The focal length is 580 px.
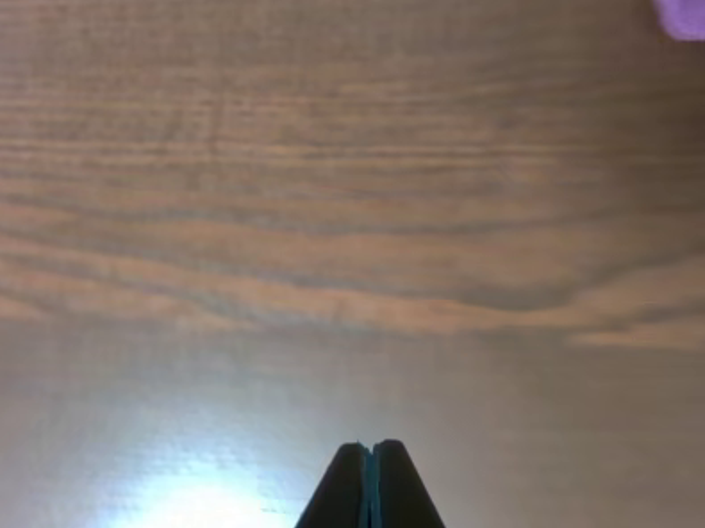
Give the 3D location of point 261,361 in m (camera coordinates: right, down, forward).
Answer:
(-0.042, 0.046, 0.271)

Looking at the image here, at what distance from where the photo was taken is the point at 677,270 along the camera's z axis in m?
0.249

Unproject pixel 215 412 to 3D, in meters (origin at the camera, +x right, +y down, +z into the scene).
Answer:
(-0.064, 0.070, 0.272)

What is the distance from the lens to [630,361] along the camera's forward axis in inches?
9.78

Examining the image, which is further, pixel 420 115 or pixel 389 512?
pixel 420 115

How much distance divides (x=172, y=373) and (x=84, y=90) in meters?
0.150

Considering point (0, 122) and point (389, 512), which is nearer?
point (389, 512)

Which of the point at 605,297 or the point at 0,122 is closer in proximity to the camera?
the point at 605,297

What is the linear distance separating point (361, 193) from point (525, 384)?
11.4 cm

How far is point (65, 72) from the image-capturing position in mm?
299

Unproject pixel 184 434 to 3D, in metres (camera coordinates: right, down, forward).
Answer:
(-0.079, 0.081, 0.273)

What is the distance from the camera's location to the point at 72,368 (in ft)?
0.931

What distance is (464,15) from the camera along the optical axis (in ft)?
0.895

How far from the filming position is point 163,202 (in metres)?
0.285

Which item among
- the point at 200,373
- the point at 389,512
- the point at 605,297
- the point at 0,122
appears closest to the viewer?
the point at 389,512

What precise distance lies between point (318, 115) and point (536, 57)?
0.104 metres

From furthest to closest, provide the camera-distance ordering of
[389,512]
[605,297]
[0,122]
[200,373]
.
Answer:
[0,122], [200,373], [605,297], [389,512]

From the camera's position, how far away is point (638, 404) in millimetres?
246

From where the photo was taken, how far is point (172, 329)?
10.96 inches

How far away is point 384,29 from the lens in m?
0.277

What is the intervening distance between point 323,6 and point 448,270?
0.142 metres

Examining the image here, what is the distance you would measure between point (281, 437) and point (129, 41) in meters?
0.210

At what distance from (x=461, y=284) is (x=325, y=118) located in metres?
0.101
